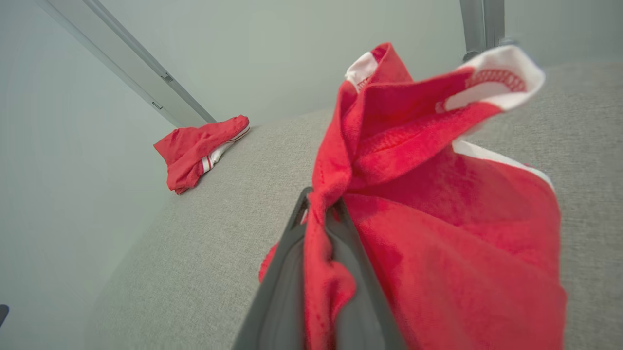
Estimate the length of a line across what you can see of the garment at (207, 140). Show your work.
Physical span ~ 19.2 cm
Edges: (167, 170), (243, 115)
Apparent span = sqrt((243 - 167)**2 + (170 - 115)**2) = 94 px
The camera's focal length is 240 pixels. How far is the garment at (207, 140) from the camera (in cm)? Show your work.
Distance = focal length * physical span / apparent span = 240 * 19.2 / 94 = 49.0 cm
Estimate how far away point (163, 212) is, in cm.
47.6
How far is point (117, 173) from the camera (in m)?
0.806
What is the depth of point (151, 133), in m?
0.896
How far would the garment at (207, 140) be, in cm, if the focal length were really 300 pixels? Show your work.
Distance = focal length * physical span / apparent span = 300 * 19.2 / 94 = 61.3 cm
